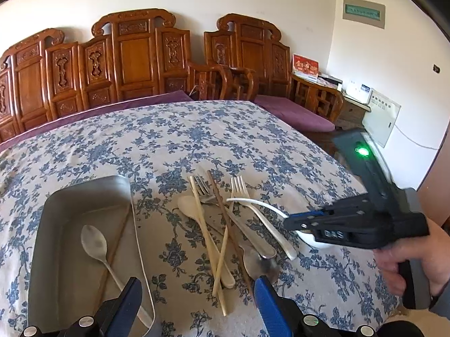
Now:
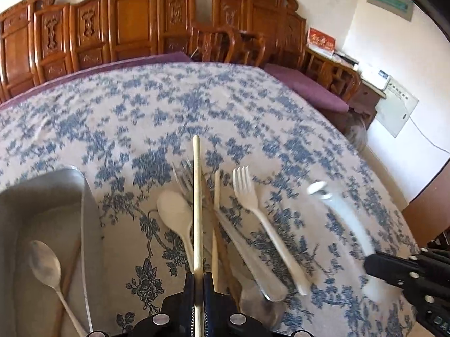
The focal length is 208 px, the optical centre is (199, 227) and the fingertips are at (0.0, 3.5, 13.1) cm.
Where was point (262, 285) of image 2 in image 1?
[259, 250]
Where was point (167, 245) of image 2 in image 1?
[188, 229]
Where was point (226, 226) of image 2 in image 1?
[230, 215]
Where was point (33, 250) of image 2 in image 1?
[85, 232]
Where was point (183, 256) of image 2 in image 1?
[200, 235]
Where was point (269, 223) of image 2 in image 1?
[261, 213]
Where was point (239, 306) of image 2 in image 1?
[244, 266]
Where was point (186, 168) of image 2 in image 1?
[197, 181]
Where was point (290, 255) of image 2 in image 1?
[279, 233]
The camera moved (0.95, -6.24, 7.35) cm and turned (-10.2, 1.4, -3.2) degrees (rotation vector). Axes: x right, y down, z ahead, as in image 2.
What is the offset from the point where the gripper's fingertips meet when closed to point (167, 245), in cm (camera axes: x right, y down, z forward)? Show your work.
Same point in image 1: (188, 229)
Lens distortion: small
With the camera's turn undone = (188, 229) rotated by (10.2, -1.4, 3.2) degrees = (184, 191)
Parallax in y = 191 - 245 = -54 px
Pixels from centre = 191 - 227 = -36 px
Depth = (focal length * move down - pixels from centre * move ahead) / parallax = (208 * (-6.24) - (-36) * 7.35) / (-54) = (-1297.92 - (-264.6)) / (-54) = -1033.32 / (-54) = 19.1 cm
Right of the camera = (x - centre x) * depth / focal length = (167 - 199) * 19.1 / 208 = -2.9 cm
Down from the camera = (y - centre y) * depth / focal length = (245 - 227) * 19.1 / 208 = 1.7 cm
From the fingertips = (right, down, depth) - fingertips = (-2.9, 1.7, 19.1) - (0.0, 3.5, 13.1) = (-2.9, -1.8, 6.0) cm
Between the fingers? no
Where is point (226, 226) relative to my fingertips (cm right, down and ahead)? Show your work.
Same point in image 1: (230, 215)
Lens distortion: small
With the camera's turn undone = (230, 215) rotated by (10.2, -1.4, 3.2) degrees = (227, 179)
Parallax in y = 179 - 226 = -47 px
Pixels from centre = 179 - 227 = -48 px
Depth = (focal length * move down - pixels from centre * move ahead) / parallax = (208 * (-6.24) - (-48) * 7.35) / (-47) = (-1297.92 - (-352.8)) / (-47) = -945.12 / (-47) = 20.1 cm
Right of the camera = (x - centre x) * depth / focal length = (226 - 199) * 20.1 / 208 = 2.6 cm
Down from the camera = (y - centre y) * depth / focal length = (226 - 227) * 20.1 / 208 = -0.1 cm
From the fingertips = (right, down, depth) - fingertips = (2.6, -0.1, 20.1) - (0.0, 3.5, 13.1) = (2.6, -3.6, 7.0) cm
Between the fingers? no
